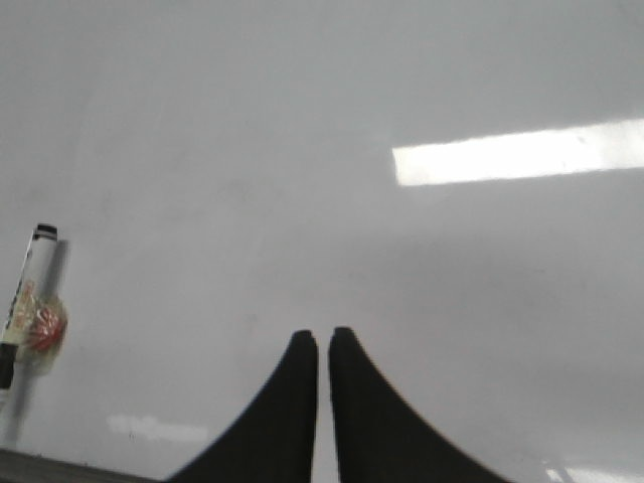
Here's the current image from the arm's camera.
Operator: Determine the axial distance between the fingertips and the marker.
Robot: ~8.3 inches
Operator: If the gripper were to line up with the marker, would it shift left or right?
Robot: left
